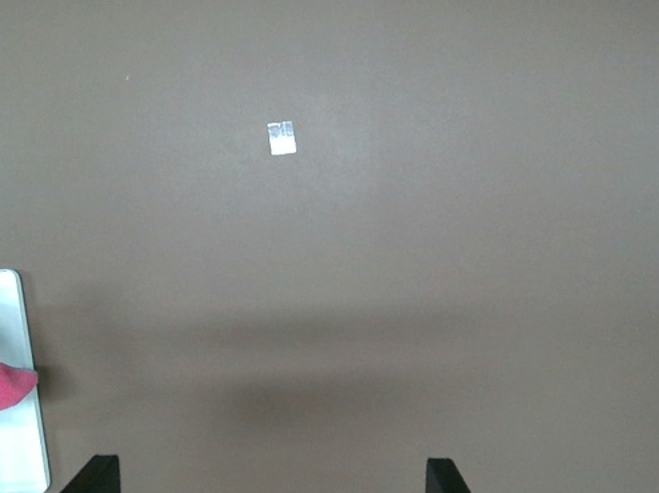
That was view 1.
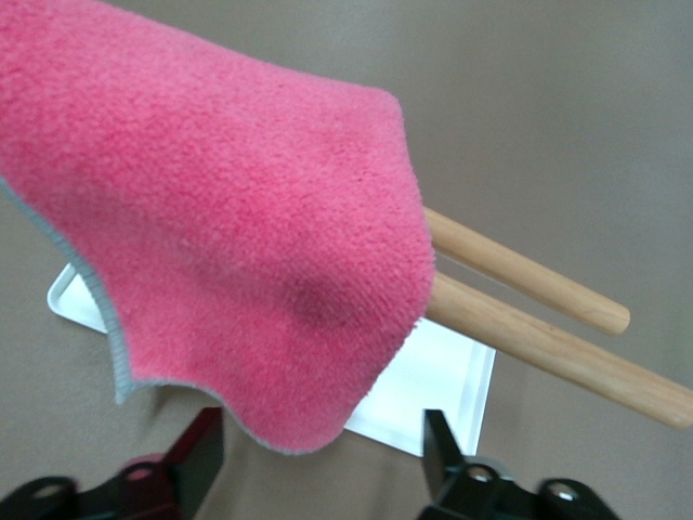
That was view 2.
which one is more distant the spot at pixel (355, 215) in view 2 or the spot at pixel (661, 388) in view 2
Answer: The spot at pixel (661, 388) in view 2.
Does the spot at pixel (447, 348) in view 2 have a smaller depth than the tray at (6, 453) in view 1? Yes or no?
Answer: Yes.
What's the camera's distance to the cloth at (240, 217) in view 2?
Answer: 4.0 inches.
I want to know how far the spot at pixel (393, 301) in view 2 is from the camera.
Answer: 4.2 inches.
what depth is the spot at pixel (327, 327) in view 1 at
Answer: 20.8 inches.
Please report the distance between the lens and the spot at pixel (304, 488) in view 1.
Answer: 21.2 inches.
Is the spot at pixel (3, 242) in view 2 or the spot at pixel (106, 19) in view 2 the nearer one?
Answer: The spot at pixel (106, 19) in view 2.
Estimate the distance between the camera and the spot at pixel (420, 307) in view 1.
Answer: 20.9 inches.
